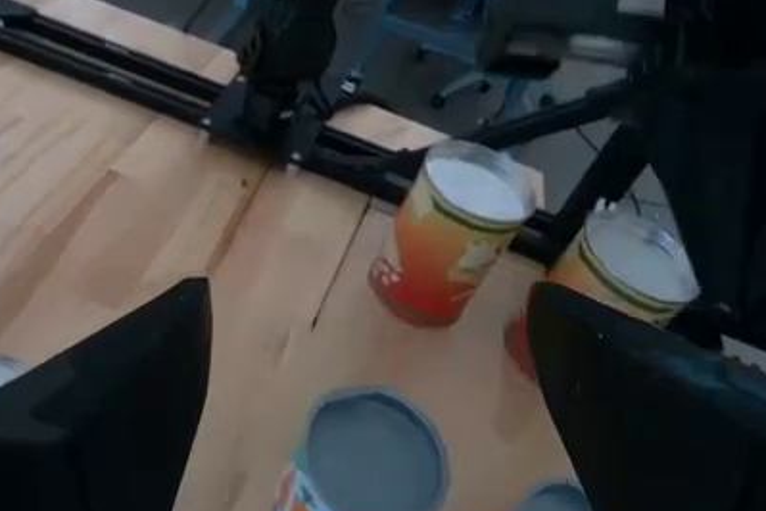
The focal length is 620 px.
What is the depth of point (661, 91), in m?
0.21
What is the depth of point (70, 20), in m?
0.81
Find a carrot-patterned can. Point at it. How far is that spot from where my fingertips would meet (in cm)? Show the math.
Where the fingertips would meet: at (382, 316), depth ~ 11.0 cm
Carrot-patterned can: at (467, 208), depth ~ 33.8 cm
Ahead = object depth - fingertip depth = 33.8 - 11.0 = 22.8 cm
Right of the fingertips ~ 6.7 cm
Down from the fingertips ~ -1.9 cm
Distance = sqrt(ahead**2 + right**2 + down**2) = sqrt(22.8**2 + 6.7**2 + (-1.9)**2) = 23.8 cm
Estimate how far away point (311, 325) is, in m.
0.57
